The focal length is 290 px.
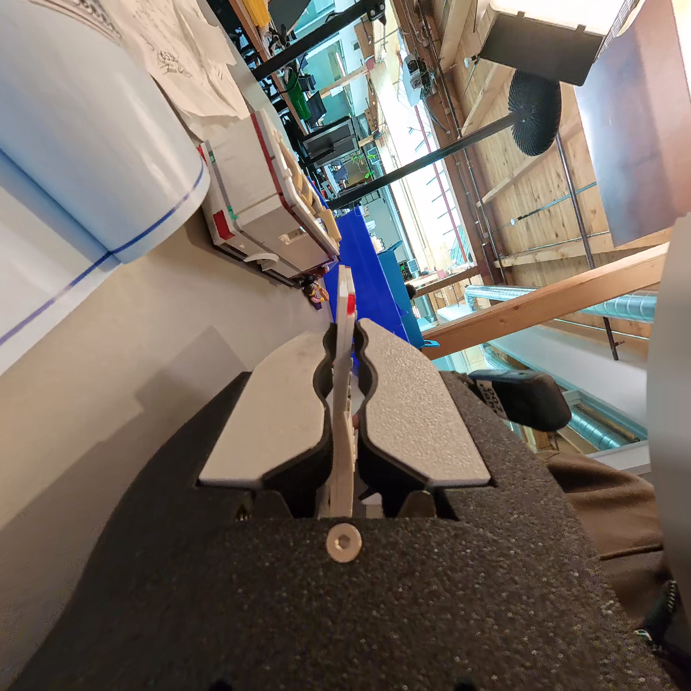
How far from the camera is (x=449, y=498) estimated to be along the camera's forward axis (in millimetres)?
60

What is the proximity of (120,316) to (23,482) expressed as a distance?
62 millimetres

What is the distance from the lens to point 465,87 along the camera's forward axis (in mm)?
4891

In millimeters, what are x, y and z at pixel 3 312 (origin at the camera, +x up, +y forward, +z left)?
(9, 76, 89)

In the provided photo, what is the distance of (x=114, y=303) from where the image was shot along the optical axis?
0.373ft

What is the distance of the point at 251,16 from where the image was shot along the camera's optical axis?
1678mm

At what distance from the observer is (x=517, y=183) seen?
448.3cm

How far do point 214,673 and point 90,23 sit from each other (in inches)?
6.40

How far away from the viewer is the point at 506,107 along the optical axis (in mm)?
4109

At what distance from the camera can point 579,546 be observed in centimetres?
5.3

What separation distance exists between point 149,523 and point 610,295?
7.695 ft

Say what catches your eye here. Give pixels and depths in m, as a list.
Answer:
- blue box (370,284): 0.458 m
- white brick-built vehicle (261,209): 0.183 m
- brown sleeve (598,505): 0.329 m
- thin white studded brick plate (344,374): 0.128 m
- grey table (157,336): 0.128 m
- open instruction booklet (93,157): 0.090 m

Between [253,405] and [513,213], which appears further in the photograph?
[513,213]

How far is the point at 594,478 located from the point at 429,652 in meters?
0.464

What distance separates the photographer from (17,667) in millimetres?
62

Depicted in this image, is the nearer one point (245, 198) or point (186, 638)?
point (186, 638)

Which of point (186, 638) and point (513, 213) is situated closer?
point (186, 638)

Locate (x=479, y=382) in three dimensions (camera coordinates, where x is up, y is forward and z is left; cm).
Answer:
(-3.6, 28.2, -13.0)
